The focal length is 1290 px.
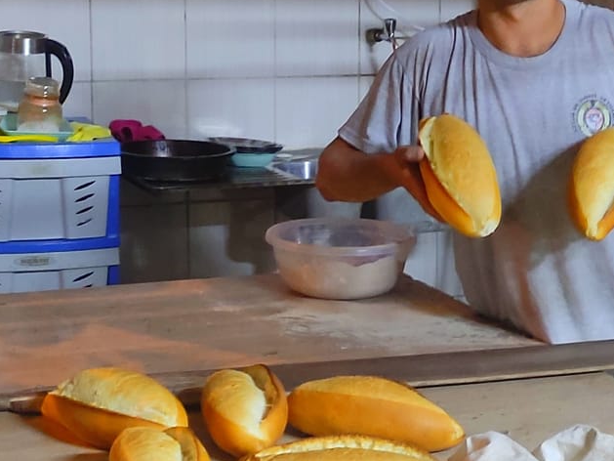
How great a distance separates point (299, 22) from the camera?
13.7 ft

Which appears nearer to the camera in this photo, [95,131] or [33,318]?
[33,318]

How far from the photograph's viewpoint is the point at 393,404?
1.36 meters

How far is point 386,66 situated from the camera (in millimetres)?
2300

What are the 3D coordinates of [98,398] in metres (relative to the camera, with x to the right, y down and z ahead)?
(-0.22, 0.18, 1.39)

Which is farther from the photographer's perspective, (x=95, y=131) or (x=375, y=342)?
(x=95, y=131)

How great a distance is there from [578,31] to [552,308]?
480 mm

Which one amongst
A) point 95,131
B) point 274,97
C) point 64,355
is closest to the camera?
point 64,355

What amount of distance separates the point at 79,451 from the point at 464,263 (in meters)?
1.01

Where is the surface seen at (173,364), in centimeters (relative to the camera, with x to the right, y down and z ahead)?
(-18, 18, 177)

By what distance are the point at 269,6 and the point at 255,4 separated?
49mm

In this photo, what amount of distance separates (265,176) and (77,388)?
2.34 metres

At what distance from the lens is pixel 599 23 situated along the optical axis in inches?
86.0

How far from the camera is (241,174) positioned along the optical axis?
374 cm

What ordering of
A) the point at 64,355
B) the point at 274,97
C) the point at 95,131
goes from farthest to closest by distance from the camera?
the point at 274,97
the point at 95,131
the point at 64,355

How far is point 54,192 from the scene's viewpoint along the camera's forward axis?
11.2 ft

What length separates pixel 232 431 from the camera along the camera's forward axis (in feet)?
4.37

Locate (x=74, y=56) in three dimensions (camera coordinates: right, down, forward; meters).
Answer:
(-0.70, -0.53, 3.92)

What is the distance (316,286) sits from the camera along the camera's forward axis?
83.6 inches

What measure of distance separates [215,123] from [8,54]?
0.73 metres

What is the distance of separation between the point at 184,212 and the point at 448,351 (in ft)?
7.64

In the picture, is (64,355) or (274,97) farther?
(274,97)

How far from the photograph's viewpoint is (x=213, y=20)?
407 centimetres
